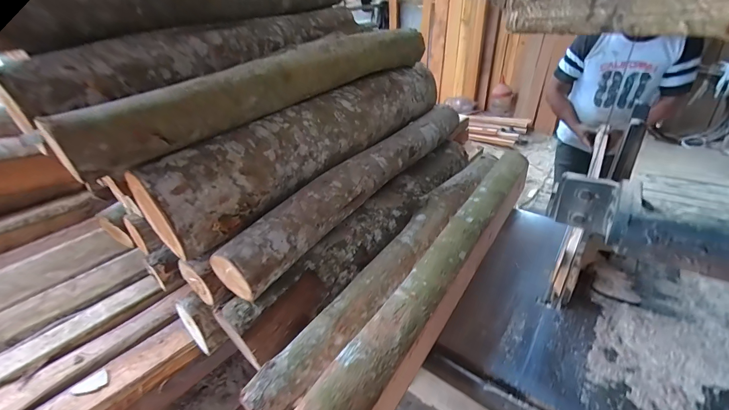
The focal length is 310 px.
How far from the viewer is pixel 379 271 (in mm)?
758

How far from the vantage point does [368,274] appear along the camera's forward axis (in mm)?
752

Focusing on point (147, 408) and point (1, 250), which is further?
point (1, 250)

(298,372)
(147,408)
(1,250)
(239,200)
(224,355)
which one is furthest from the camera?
(1,250)

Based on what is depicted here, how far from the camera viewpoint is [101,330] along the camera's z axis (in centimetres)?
97.3

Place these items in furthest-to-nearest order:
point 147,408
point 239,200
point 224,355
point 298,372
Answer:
point 224,355 > point 147,408 > point 239,200 > point 298,372

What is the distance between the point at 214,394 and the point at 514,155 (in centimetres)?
140.0

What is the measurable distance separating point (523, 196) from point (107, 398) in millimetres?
2757

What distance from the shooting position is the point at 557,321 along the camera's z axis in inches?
29.54

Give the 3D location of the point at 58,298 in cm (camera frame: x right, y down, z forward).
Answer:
(-100.6, 30.5, 101.3)

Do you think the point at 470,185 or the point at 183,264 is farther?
the point at 470,185

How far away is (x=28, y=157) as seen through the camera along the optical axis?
115.4 cm

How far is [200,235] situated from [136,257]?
644mm

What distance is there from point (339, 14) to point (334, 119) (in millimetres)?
555

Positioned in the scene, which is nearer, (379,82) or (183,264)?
(183,264)

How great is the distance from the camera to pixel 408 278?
0.713 metres

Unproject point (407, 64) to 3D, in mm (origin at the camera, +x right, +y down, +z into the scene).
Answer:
(163, -533, 1174)

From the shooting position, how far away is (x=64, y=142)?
479 millimetres

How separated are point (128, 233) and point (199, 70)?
58.3 cm

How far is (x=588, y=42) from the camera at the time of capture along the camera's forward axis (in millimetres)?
1368

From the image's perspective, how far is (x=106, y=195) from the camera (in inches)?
50.92

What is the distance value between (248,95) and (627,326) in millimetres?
1031

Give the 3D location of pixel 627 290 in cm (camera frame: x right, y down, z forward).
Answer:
(65.5, 21.3, 77.0)
